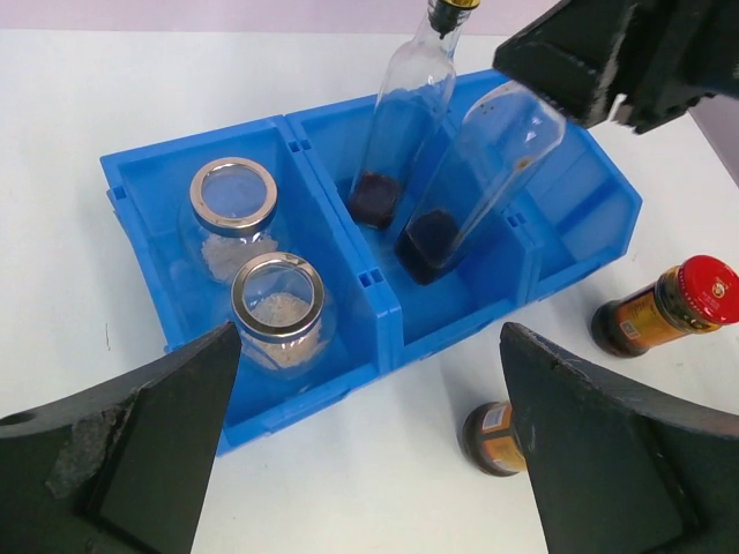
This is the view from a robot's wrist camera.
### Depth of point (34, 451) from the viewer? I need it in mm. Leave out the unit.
62

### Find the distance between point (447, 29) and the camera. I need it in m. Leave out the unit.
0.295

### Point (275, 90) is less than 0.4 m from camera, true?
No.

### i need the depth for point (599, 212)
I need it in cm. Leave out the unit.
48.9

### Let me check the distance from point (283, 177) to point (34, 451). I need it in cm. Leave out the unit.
37.6

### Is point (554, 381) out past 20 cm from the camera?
No.

